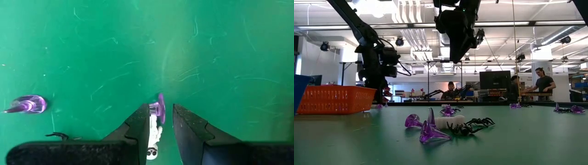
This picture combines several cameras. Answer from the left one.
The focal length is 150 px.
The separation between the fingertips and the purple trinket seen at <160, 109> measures 1.5 cm.
